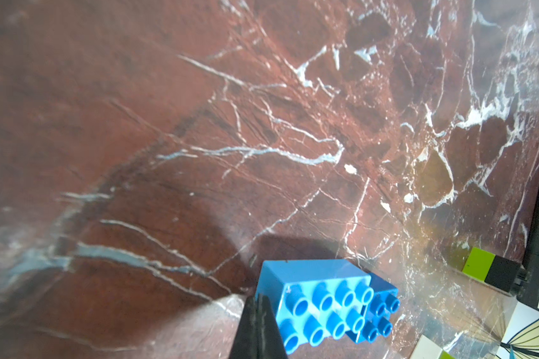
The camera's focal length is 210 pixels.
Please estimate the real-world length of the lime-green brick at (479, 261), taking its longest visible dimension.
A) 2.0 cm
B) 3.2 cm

B

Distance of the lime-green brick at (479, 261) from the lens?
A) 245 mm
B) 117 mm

A

